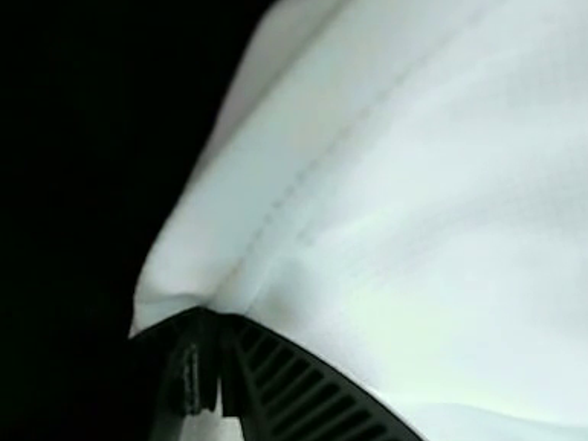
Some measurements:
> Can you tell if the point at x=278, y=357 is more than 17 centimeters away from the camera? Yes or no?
no
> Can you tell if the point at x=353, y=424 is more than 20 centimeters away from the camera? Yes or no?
no
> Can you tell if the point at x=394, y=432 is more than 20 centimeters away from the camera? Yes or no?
no
